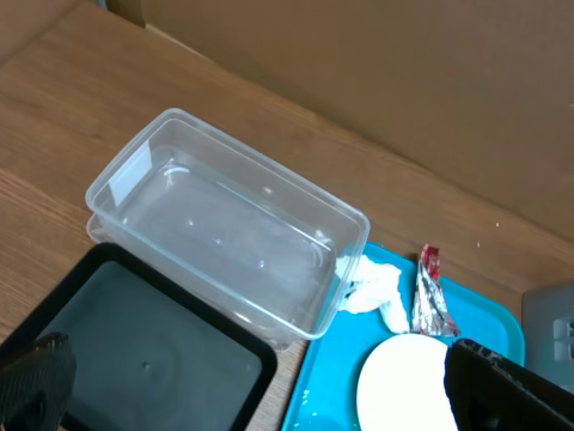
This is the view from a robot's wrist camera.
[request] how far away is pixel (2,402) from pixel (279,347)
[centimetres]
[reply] 44.3 cm
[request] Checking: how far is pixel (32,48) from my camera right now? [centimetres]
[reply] 61.9 cm
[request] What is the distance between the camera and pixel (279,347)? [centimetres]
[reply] 48.8 cm
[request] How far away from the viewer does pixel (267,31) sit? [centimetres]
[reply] 64.0 cm
